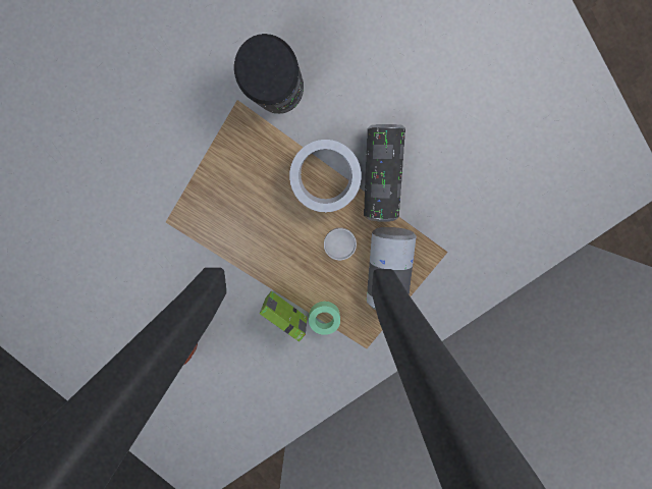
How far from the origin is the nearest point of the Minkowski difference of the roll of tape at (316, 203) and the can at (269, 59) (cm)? 5.4 cm.
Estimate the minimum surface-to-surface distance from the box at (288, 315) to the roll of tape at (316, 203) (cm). 16.5 cm.
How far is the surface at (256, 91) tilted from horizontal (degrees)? 1°.
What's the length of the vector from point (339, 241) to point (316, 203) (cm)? 9.1 cm.
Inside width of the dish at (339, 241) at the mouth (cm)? 4.9 cm.
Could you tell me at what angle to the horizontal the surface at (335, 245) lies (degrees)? 0°.
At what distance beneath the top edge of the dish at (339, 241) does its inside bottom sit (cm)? 0.8 cm.
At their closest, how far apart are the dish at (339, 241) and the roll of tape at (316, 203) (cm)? 3.6 cm.
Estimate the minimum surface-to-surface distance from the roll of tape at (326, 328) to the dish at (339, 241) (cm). 8.0 cm.
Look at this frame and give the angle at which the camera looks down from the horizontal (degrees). 74°.
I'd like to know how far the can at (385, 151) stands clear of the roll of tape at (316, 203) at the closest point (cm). 0.9 cm.
